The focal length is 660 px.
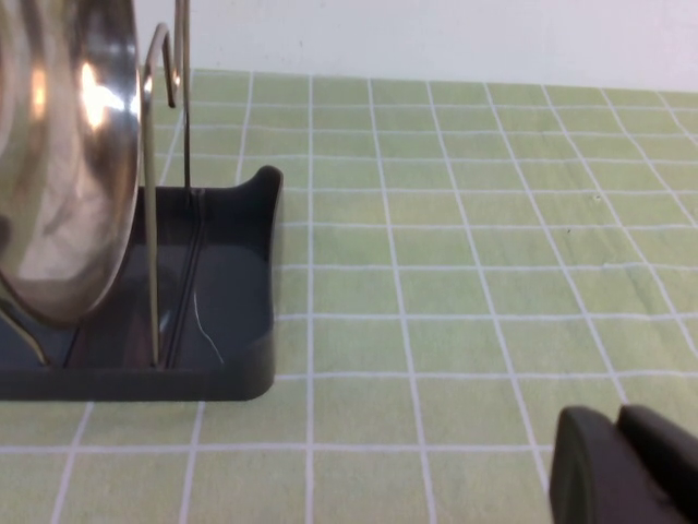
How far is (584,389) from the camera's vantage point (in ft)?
1.038

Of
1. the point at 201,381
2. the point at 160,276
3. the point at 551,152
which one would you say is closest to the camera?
the point at 201,381

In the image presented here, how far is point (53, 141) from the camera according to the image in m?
0.271

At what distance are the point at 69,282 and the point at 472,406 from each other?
0.604ft

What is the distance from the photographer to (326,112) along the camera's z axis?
1.587ft

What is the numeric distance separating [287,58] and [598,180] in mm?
248

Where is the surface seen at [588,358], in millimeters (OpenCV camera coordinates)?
(120, 41, 331)

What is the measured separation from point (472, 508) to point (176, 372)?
5.21 inches

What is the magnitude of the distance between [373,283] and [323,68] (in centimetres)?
23.6

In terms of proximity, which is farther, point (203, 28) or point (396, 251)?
point (203, 28)

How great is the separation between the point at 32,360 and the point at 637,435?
11.02 inches

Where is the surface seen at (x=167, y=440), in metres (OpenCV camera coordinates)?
(-0.075, 0.068, 0.278)

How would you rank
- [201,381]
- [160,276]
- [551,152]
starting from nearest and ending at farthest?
1. [201,381]
2. [160,276]
3. [551,152]

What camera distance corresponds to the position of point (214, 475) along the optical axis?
0.268 meters

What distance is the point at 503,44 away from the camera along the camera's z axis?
0.512 metres

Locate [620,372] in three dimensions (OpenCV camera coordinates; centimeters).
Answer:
(13.4, 4.7, 32.6)

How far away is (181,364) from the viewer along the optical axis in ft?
1.018

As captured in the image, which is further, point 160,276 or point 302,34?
point 302,34

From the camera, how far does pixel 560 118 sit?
50.0cm

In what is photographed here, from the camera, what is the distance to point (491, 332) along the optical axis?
0.339 m

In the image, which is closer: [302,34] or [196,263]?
[196,263]

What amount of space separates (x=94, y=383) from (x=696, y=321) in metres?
0.302

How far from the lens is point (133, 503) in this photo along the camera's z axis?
25.7 centimetres
